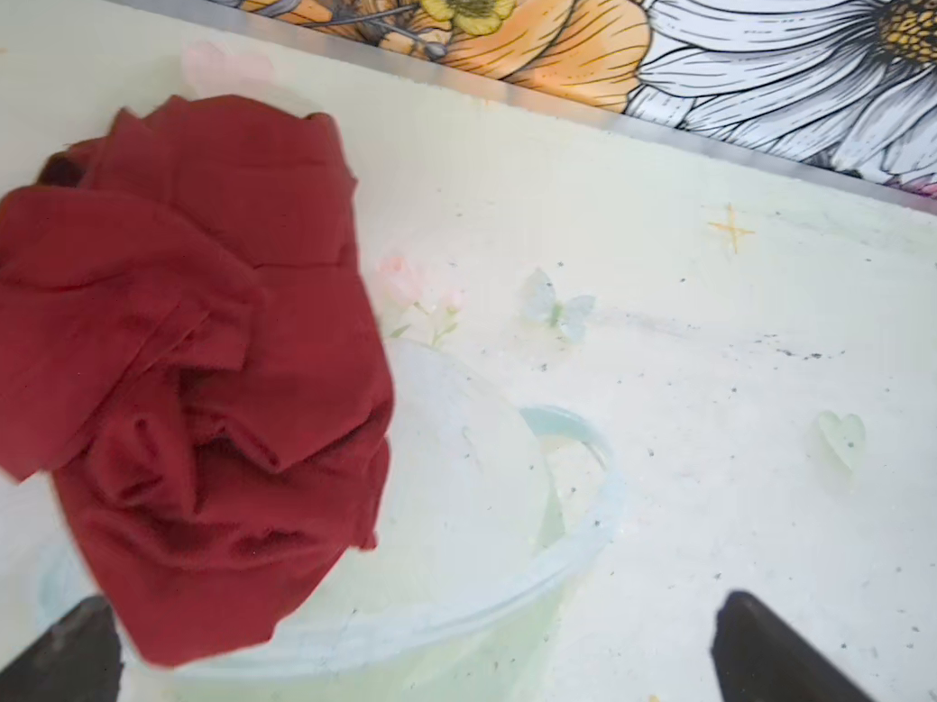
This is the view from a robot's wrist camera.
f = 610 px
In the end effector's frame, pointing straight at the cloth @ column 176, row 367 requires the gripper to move down.
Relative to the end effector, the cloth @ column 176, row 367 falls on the left.
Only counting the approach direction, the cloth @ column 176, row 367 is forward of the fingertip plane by 5.0 inches.
